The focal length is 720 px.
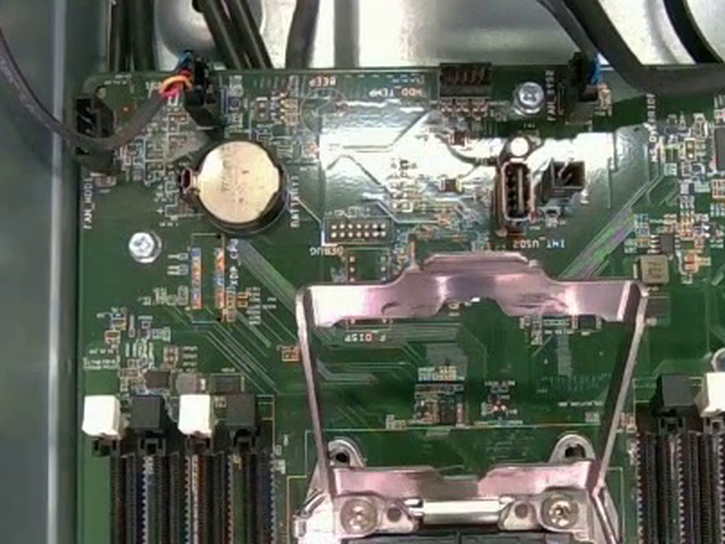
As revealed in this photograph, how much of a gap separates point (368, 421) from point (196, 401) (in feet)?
0.133

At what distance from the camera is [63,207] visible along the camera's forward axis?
17.7 cm

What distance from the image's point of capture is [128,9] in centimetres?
20.3

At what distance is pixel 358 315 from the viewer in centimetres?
12.5

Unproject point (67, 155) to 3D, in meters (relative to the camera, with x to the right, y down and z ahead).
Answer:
(-0.070, -0.028, 0.179)

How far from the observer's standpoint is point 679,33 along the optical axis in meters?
0.186

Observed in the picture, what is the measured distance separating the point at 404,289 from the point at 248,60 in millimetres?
102

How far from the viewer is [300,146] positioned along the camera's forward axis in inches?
7.08

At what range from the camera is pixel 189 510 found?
16.5cm

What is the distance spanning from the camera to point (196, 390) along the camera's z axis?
0.172 m

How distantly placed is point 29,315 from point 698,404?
0.150 m

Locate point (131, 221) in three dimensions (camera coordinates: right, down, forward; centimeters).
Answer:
(-5.6, -1.2, 17.9)

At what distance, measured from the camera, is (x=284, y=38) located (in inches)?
7.95

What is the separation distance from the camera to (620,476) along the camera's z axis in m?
0.161

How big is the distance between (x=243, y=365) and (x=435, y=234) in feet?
0.184

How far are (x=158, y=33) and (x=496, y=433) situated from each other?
140 millimetres

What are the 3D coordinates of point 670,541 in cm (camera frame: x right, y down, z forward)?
(7.2, 6.3, 15.7)

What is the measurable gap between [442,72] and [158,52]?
8.0 cm
